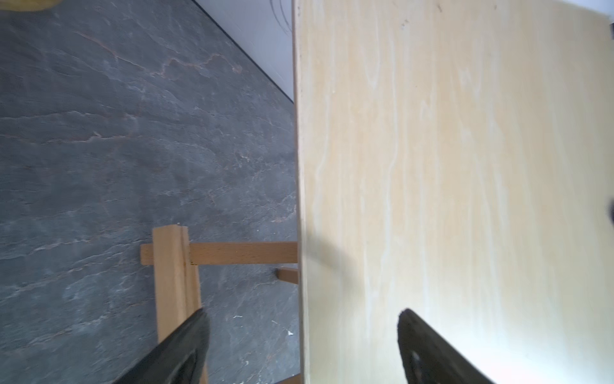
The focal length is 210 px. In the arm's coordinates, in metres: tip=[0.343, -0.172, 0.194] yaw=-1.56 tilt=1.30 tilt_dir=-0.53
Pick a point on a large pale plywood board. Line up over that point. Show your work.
Large pale plywood board: at (455, 100)
Spot straight below the gripper: (101, 319)
Offset right in the image ≈ 0.044 m
Offset up in the image ≈ 0.124 m
Image right, in the arm's axes = (cos(yaw), sin(yaw)) = (cos(-1.56), sin(-1.56)) = (0.011, -1.000)
Image up, in the arm's axes = (-sin(yaw), cos(yaw)) = (1.000, 0.011)
Move = offset right × image right + offset up × image up = 0.044 × (0.011, -1.000) + 0.124 × (1.000, 0.011) = (0.124, -0.043) m
New position = tip + move = (0.343, -0.172) + (0.124, -0.043) = (0.467, -0.215) m
Length of the move = √(0.124² + (-0.043)²) = 0.131 m
Already lined up (within 0.02 m)? 0.131 ≥ 0.02, so no
